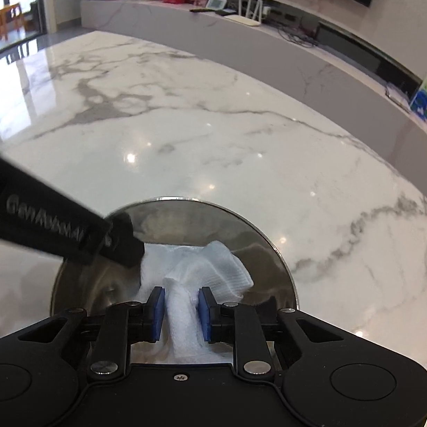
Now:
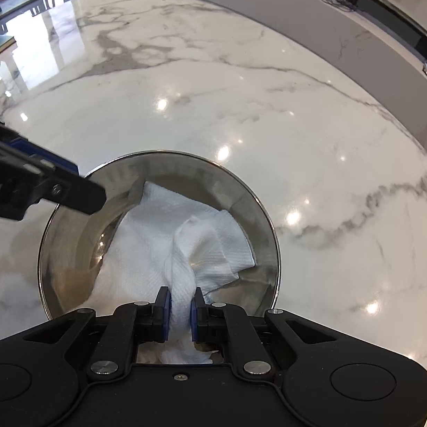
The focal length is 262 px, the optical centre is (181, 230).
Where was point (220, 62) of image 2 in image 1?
[199, 109]
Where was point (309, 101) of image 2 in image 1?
[286, 140]
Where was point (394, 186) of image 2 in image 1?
[374, 210]
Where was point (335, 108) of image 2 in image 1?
[310, 144]
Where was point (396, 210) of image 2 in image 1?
[379, 232]
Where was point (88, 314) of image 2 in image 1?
on the gripper
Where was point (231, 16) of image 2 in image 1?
[205, 62]
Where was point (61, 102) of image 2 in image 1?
[45, 151]
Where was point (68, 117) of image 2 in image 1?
[54, 167]
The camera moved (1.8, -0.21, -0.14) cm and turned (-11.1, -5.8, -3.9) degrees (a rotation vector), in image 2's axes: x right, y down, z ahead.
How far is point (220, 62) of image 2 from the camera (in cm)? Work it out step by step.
Match in image 1: (199, 109)
Lens distortion: too large to triangulate
Depth ≈ 29.3 cm
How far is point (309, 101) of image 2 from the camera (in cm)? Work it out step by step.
Match in image 1: (286, 140)
Lens distortion: too large to triangulate
Depth ≈ 27.4 cm
